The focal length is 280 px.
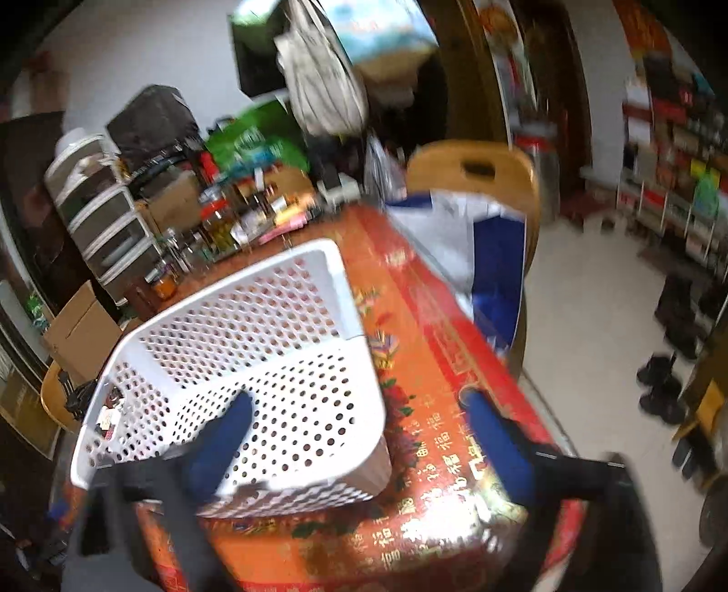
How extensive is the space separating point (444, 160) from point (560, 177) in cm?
207.0

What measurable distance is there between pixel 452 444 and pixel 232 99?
5.485 ft

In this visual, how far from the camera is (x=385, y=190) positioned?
0.851 meters

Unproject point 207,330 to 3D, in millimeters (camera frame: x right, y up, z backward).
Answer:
(-173, -21, -280)

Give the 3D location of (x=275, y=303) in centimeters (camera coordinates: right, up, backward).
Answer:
(-8.5, 0.9, -27.0)

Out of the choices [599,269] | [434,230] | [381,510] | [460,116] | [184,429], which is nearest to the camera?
[381,510]

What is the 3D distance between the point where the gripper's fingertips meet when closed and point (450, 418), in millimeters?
137

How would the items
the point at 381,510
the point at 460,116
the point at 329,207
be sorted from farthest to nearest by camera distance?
the point at 460,116 → the point at 329,207 → the point at 381,510

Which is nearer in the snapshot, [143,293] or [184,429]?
[184,429]

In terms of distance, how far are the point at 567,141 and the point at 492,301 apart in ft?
8.216

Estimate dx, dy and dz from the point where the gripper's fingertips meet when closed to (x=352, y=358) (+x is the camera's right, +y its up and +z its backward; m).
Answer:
(-0.005, 0.014, -0.008)

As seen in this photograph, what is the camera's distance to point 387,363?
0.967 ft

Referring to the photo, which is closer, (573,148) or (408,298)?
(408,298)

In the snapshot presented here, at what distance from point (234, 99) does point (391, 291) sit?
146.6 centimetres

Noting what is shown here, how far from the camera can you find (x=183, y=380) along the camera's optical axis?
31.7cm

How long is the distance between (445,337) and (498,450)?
223 mm

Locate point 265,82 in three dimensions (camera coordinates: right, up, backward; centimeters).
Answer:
(-34.3, 83.0, -70.8)

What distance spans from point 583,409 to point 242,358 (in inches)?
45.57

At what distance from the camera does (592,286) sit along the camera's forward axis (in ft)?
3.868

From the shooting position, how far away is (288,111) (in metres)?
1.020

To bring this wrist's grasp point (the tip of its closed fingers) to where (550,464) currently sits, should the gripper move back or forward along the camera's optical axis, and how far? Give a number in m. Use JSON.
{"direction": "back", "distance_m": 0.069}

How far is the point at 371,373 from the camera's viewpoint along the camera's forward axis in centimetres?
12.7

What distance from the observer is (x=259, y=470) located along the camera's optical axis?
223 mm

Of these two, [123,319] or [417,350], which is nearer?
[417,350]

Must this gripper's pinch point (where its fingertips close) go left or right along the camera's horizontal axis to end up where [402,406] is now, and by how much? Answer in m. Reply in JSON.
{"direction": "right", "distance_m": 0.038}

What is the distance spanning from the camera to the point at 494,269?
1.780ft

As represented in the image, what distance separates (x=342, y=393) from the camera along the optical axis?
0.267 m
